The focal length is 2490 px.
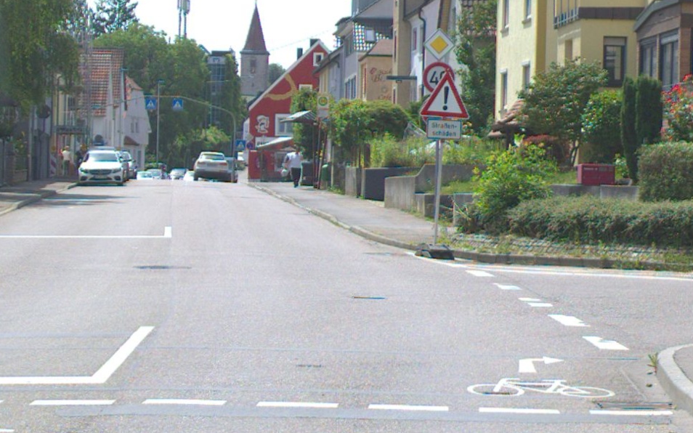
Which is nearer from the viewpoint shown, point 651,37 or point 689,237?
point 689,237

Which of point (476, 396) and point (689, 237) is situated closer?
point (476, 396)

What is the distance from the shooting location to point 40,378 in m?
18.1

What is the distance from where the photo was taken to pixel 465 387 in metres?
17.8

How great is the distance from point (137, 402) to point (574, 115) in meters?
50.2

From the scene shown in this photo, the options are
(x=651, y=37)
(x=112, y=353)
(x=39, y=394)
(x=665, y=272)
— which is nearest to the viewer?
(x=39, y=394)

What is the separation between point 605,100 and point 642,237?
28299 mm

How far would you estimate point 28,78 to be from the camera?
70952 mm

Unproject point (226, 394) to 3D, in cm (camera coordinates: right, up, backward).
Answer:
(-81, -119, -1691)

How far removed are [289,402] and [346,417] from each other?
947 millimetres

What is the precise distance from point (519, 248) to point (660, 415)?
23704 mm

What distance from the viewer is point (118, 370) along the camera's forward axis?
19054mm

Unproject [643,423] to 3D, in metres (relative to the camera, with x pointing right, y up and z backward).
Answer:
(1.89, -1.31, -15.78)

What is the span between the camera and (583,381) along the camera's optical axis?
18696 mm

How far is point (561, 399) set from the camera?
1728cm

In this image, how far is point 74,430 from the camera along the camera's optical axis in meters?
14.8

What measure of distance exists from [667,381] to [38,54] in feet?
179

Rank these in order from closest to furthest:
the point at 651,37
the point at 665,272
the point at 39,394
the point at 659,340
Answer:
the point at 39,394
the point at 659,340
the point at 665,272
the point at 651,37

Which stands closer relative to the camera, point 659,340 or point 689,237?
point 659,340

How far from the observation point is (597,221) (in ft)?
126

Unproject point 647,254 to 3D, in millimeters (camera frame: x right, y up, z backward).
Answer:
(4533, -572, -37353)

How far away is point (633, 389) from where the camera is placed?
58.7 feet

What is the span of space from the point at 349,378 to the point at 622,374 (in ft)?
7.53
